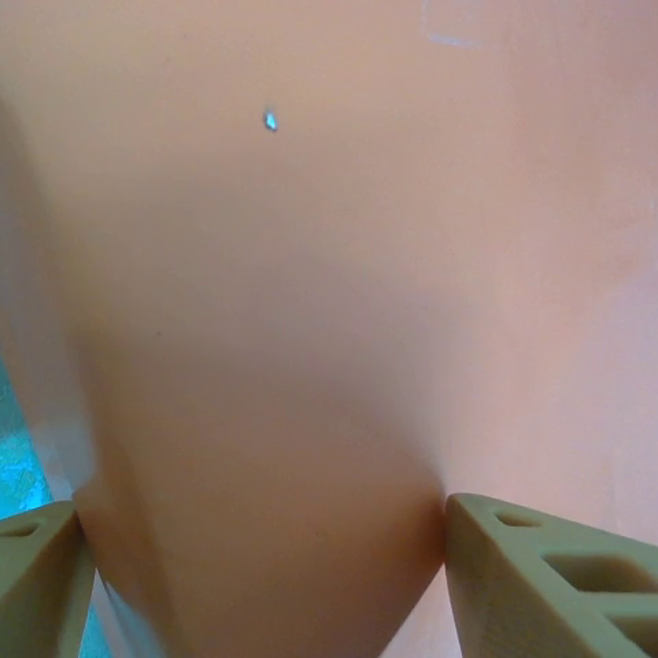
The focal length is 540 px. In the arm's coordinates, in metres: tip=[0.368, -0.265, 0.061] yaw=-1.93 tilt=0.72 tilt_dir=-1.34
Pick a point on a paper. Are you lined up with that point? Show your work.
Paper: pixel (305, 274)
Where the gripper would land if it went straight down: (262, 520)
Error right in the picture ≈ 0.011 m
Error up in the picture ≈ 0.042 m
Picture right, in the arm's axes = (cos(yaw), sin(yaw)) = (cos(-1.93), sin(-1.93)) = (-0.352, -0.936)
Picture up, in the arm's axes = (-sin(yaw), cos(yaw)) = (0.936, -0.352)
Move = error right · picture right + error up · picture up = 0.011 · (-0.352, -0.936) + 0.042 · (0.936, -0.352) = (0.035, -0.025) m
Target = tip + move = (0.368, -0.265) + (0.035, -0.025) = (0.403, -0.290) m
Distance to move = √(0.035² + (-0.025)²) = 0.043 m
Lined up (within 0.02 m)? 0.043 ≥ 0.02, so no
